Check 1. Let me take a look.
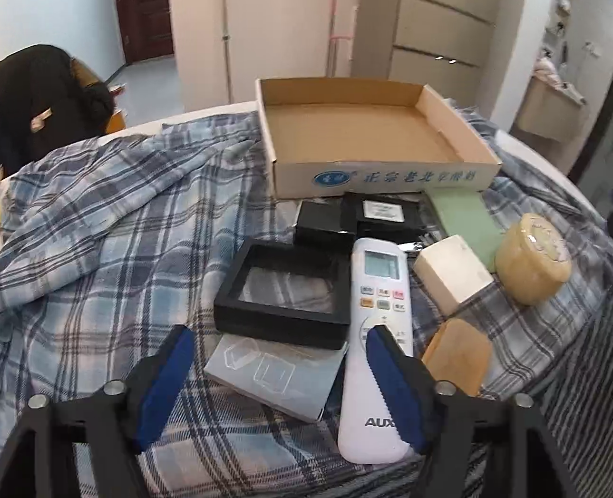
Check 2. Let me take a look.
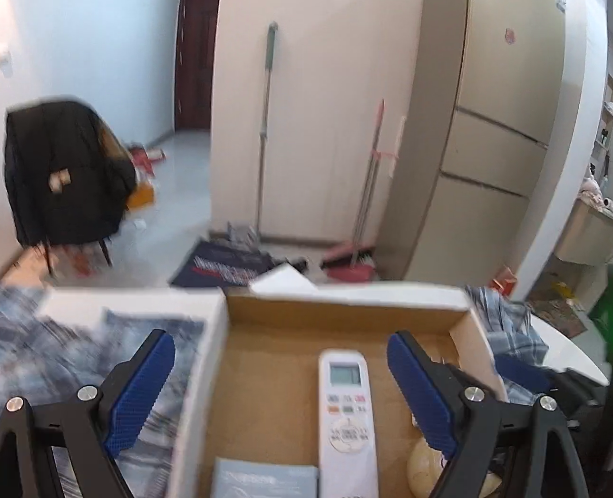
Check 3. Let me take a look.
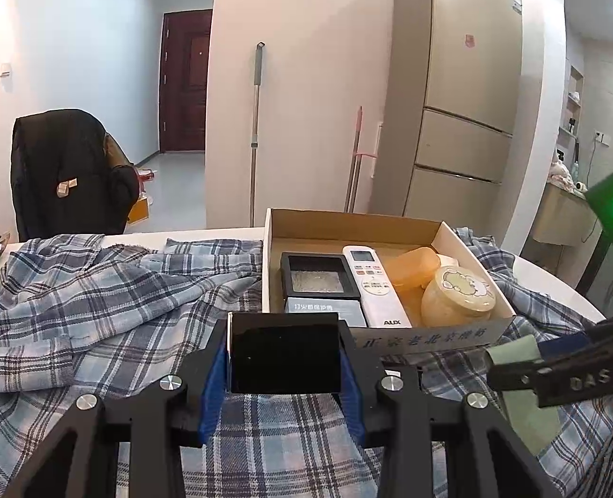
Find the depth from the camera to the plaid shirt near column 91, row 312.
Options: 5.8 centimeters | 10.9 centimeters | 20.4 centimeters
20.4 centimeters
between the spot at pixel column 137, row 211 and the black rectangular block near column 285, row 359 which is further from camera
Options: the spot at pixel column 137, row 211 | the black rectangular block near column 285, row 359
the spot at pixel column 137, row 211
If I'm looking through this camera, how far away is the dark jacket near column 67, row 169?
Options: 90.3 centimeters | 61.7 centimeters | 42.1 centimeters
90.3 centimeters
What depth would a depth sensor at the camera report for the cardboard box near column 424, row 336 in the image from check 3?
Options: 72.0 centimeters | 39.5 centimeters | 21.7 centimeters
21.7 centimeters
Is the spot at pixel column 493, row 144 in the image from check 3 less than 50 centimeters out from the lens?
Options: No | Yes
No
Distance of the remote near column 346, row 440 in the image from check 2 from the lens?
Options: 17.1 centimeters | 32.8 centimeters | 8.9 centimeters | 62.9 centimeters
17.1 centimeters
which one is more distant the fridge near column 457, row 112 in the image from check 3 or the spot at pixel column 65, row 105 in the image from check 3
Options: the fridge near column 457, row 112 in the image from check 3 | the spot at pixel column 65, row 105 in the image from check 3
the spot at pixel column 65, row 105 in the image from check 3
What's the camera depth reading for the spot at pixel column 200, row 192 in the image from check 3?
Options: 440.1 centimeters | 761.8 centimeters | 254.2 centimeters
254.2 centimeters
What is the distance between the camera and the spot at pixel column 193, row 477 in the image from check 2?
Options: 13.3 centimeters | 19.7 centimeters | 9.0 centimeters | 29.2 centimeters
13.3 centimeters
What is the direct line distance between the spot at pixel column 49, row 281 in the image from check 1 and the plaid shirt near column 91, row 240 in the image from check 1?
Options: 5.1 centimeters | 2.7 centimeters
5.1 centimeters
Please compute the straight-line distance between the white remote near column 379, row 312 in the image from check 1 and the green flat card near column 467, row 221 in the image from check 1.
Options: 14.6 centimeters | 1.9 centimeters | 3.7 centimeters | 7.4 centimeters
14.6 centimeters
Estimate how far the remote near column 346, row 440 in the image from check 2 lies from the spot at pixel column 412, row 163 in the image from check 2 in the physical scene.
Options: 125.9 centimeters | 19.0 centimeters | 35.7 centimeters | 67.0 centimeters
125.9 centimeters
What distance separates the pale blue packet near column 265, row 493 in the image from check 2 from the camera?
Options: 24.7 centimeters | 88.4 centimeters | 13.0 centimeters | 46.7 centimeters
13.0 centimeters
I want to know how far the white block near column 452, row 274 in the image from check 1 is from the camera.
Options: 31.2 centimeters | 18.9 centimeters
18.9 centimeters
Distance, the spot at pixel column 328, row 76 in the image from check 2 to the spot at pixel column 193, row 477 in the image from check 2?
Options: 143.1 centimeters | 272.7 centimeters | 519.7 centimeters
143.1 centimeters
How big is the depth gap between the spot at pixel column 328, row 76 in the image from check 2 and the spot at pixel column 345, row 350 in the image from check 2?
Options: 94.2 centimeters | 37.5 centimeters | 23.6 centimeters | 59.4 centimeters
94.2 centimeters
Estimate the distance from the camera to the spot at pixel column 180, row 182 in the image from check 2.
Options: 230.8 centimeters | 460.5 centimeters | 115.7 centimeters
230.8 centimeters
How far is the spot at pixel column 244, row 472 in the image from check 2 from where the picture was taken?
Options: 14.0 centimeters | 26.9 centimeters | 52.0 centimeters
14.0 centimeters
